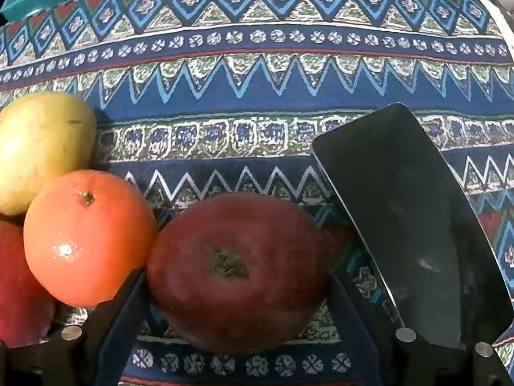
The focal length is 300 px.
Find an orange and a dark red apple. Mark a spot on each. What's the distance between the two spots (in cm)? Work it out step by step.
Orange: pixel (89, 227), depth ≈ 10.3 cm
Dark red apple: pixel (236, 270), depth ≈ 9.1 cm
Gap in the image plane ≈ 5.8 cm
Depth gap = 10.3 - 9.1 = 1.2 cm
Total distance = sqrt(gap in the image plane^2 + depth gap^2) = sqrt(5.8^2 + 1.2^2) = 5.9 cm
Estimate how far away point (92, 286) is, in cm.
10.2
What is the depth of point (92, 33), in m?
0.197
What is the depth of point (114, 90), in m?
0.188
